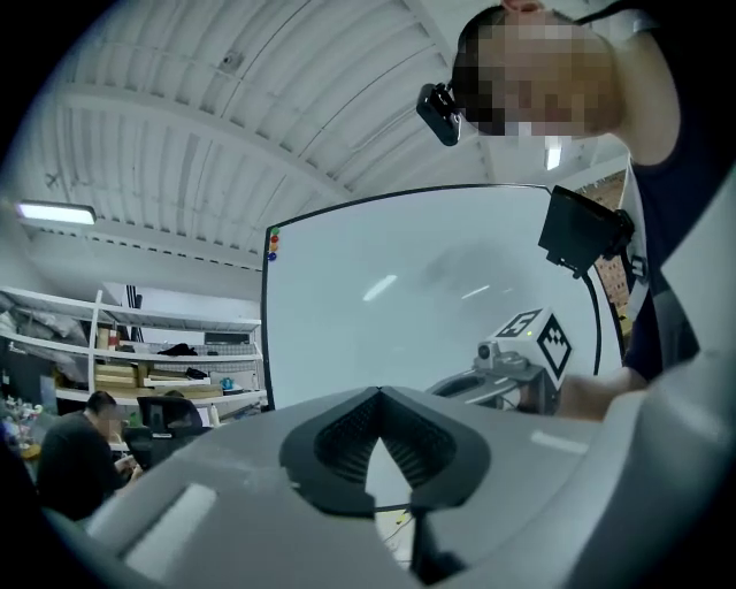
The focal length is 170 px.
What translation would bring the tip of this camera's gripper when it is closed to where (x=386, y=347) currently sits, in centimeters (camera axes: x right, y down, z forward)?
(2.2, 5.9, 28.4)

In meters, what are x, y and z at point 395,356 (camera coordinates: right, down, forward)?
(0.048, 0.130, 0.388)

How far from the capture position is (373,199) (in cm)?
51.9

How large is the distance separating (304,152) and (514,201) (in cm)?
157.7

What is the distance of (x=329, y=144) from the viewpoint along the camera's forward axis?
115.2 centimetres

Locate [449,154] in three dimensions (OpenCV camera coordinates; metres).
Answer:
(0.758, -1.468, 1.378)

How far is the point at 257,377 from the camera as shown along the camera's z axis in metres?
1.887

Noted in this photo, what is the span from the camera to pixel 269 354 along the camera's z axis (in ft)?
1.346

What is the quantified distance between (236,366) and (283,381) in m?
2.053

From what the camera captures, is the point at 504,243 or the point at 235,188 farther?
the point at 235,188

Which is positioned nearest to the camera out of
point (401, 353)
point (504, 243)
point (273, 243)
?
point (401, 353)

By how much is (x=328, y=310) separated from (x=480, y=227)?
0.502m

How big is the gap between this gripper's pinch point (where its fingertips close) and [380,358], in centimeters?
29.1

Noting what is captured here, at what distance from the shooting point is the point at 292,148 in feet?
3.613

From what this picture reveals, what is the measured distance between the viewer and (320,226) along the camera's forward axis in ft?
1.665

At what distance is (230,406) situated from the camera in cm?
158.6

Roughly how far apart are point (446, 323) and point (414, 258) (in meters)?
0.188

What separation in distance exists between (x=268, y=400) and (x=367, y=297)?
37.6 centimetres

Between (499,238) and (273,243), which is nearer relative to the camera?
(499,238)

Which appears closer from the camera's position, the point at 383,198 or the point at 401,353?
the point at 401,353

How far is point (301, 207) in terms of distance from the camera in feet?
5.564

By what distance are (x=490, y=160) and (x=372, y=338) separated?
2178mm

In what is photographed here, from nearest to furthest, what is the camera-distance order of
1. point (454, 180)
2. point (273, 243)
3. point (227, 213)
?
point (273, 243)
point (227, 213)
point (454, 180)

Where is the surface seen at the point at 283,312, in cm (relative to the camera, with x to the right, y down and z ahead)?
(-24.5, 3.4, 44.0)

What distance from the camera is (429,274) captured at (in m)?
0.433

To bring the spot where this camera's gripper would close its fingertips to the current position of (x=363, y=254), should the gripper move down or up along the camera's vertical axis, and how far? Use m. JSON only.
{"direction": "up", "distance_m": 0.176}

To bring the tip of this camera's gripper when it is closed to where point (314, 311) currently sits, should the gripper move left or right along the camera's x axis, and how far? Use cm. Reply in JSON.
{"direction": "left", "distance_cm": 16.1}
